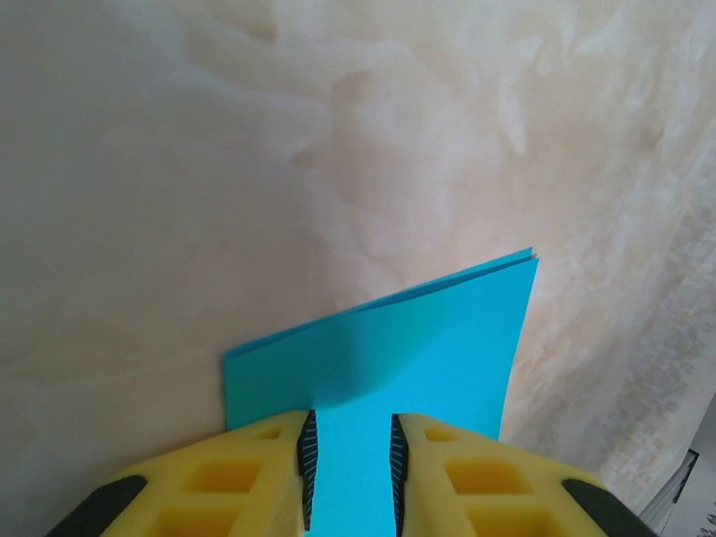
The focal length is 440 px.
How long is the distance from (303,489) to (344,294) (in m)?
0.040

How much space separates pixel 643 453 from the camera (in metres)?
0.342

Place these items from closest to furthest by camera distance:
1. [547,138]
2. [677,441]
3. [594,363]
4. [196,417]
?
[196,417] < [547,138] < [594,363] < [677,441]

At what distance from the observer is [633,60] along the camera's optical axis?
0.410ft

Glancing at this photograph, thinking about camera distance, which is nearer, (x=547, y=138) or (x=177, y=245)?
(x=177, y=245)

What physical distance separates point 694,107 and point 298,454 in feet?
0.618

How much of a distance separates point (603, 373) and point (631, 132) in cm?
11.9

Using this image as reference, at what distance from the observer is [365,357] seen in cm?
9.7

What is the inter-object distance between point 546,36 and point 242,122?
0.249 ft

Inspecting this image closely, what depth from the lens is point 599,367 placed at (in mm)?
201

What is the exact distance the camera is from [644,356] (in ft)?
0.796

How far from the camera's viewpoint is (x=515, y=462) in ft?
0.226

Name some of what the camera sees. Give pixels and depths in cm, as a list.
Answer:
- flat paper (425, 348): 10.9 cm

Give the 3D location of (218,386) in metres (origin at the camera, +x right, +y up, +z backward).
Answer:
(-0.023, -0.020, -0.077)

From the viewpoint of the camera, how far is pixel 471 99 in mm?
90

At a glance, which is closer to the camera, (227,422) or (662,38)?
(227,422)

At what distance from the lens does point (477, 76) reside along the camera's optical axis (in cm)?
8.9

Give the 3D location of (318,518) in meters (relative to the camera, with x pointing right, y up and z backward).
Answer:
(-0.008, -0.060, -0.107)
